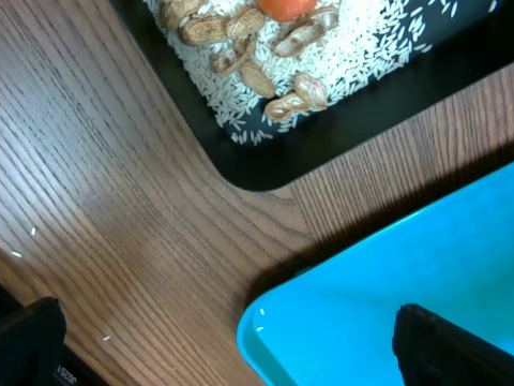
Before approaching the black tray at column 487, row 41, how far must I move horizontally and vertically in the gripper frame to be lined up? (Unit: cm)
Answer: 13 centimeters right and 7 centimeters up
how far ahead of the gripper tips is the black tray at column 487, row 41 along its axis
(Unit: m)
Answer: 0.11 meters
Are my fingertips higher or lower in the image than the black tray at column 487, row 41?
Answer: lower
